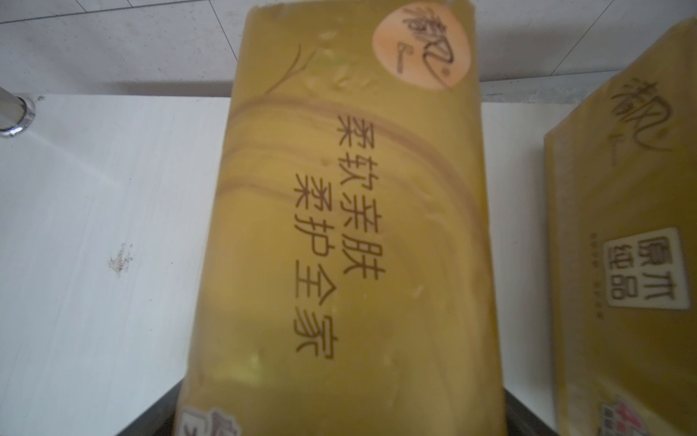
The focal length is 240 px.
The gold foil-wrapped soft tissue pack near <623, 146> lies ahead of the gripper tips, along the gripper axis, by 3.3 centimeters.
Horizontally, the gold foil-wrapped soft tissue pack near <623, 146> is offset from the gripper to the right.
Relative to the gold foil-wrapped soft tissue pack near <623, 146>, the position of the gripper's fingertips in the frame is lower.
